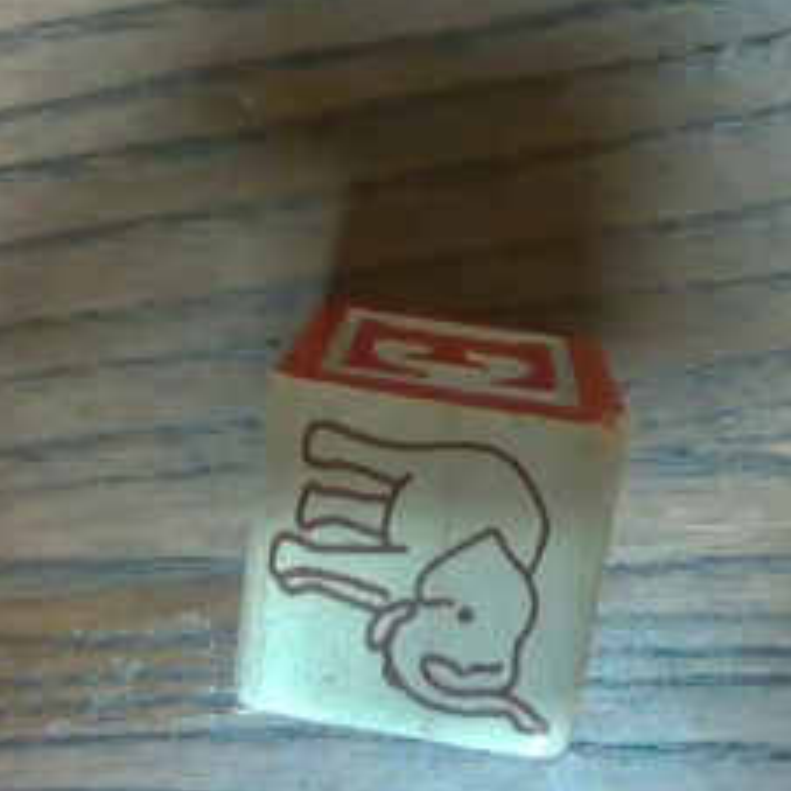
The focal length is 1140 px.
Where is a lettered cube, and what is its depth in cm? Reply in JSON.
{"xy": [446, 439], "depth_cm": 9.3}
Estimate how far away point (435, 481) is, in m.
0.093
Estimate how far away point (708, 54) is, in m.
0.114
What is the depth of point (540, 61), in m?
0.115
